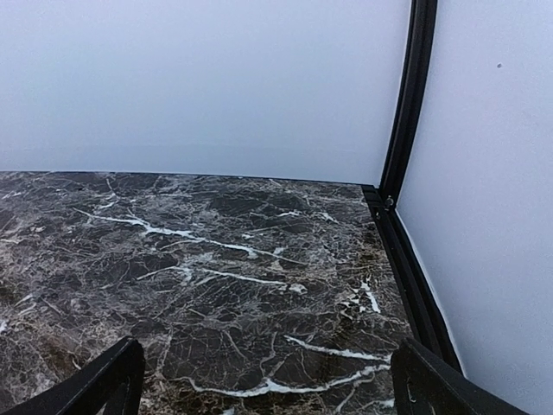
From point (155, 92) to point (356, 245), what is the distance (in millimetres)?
373

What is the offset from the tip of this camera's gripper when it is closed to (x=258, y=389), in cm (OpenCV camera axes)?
(-0.7, 8.0, 9.5)

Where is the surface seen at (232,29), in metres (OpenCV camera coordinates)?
(-0.052, -0.256, 0.372)

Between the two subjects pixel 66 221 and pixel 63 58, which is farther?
pixel 63 58

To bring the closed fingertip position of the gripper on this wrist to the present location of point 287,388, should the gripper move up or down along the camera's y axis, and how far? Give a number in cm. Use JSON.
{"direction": "down", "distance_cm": 8.0}

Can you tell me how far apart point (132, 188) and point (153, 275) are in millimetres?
195

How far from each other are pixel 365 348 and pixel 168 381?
15.9cm

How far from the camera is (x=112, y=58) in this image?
0.39m

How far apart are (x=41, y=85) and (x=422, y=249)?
701mm

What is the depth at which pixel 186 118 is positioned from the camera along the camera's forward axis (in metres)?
0.45

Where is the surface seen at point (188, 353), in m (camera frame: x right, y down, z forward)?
(-0.063, 0.115, 0.211)

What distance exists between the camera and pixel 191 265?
293 millimetres

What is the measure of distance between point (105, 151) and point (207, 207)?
261mm

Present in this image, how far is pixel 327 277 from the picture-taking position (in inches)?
11.34

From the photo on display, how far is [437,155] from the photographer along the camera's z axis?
34.9 centimetres

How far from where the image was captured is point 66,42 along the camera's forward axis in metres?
0.37

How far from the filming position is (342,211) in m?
0.39

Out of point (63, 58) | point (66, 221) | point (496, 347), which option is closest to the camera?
point (496, 347)

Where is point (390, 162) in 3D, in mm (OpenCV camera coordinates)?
(198, -75, 451)

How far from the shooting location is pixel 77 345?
200mm

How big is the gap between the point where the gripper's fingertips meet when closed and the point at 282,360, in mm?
136

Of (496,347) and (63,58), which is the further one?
(63,58)

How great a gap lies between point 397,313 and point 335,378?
0.09 meters

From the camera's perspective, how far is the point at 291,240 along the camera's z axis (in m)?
0.34

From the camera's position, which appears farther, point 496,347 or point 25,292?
point 25,292

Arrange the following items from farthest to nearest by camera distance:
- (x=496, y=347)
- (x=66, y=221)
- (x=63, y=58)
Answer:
(x=63, y=58) > (x=66, y=221) > (x=496, y=347)

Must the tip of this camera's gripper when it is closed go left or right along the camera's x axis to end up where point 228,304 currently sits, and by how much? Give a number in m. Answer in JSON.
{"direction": "left", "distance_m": 0.036}
